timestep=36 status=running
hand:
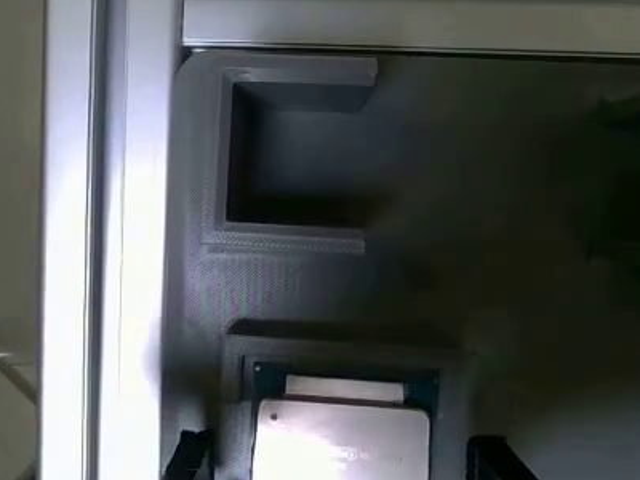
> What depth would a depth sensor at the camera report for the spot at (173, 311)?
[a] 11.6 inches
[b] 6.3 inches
[b]
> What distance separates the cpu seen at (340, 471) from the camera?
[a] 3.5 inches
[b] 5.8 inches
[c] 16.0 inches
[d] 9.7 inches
[b]
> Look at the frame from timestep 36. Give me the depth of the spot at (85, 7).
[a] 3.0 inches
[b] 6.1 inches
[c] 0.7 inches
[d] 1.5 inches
[b]
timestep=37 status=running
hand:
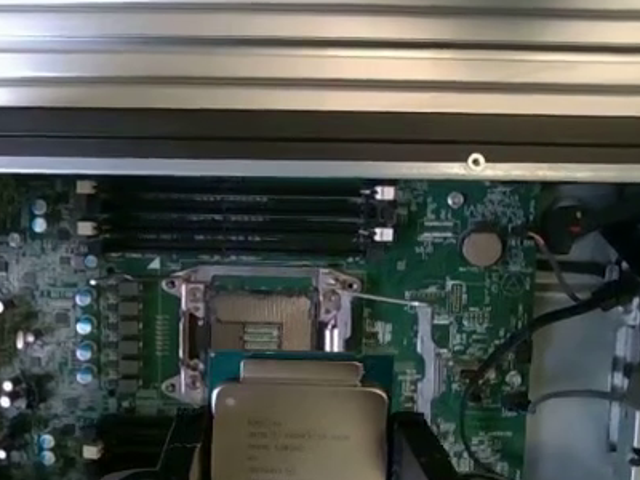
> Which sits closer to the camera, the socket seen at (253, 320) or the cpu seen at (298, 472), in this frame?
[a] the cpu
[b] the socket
[a]
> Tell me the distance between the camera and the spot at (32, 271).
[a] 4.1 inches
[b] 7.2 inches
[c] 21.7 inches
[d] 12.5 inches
[d]
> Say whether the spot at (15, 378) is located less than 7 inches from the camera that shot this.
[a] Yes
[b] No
[b]
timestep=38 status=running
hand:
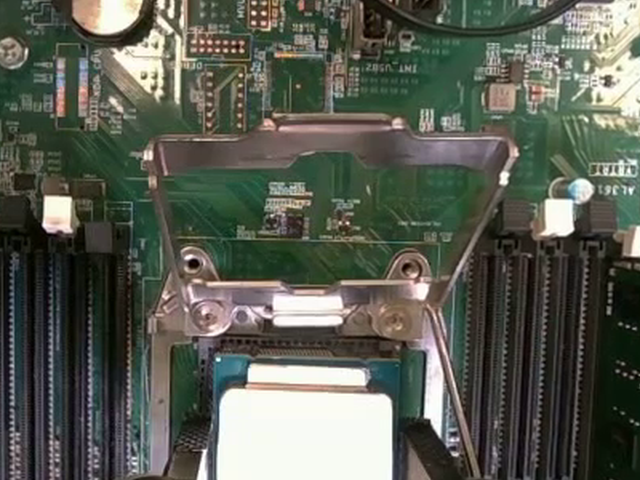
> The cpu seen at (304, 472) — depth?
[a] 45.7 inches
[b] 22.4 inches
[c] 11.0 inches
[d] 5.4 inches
[d]
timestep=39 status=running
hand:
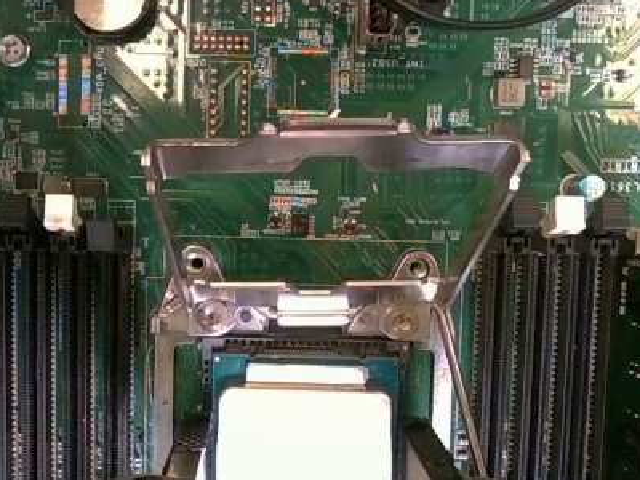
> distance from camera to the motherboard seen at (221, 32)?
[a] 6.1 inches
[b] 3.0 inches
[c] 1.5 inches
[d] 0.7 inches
[a]
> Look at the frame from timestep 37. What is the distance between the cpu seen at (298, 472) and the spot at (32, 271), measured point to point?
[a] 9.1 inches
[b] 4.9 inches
[a]
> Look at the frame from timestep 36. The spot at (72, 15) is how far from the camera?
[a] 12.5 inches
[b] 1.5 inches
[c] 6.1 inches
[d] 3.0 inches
[c]
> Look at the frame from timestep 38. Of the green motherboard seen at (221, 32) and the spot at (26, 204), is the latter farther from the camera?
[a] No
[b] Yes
[a]
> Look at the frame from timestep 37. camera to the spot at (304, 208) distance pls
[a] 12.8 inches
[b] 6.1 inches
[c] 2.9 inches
[a]
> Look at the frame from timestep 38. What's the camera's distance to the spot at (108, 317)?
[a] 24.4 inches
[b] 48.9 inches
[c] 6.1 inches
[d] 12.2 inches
[c]
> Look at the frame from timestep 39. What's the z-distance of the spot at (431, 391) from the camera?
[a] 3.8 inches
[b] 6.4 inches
[b]
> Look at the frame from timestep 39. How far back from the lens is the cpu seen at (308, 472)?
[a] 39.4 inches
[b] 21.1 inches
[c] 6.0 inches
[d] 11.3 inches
[c]
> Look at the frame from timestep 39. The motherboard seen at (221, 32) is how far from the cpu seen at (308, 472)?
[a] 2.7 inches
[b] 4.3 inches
[b]
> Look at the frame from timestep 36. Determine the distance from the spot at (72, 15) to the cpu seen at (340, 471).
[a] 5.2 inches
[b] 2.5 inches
[a]
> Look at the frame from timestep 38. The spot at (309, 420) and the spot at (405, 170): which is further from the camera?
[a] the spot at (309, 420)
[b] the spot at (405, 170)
[b]
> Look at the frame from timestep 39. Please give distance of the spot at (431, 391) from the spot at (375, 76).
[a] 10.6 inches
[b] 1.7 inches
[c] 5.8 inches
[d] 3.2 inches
[d]
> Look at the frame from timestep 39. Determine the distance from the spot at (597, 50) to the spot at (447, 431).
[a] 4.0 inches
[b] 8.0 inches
[a]
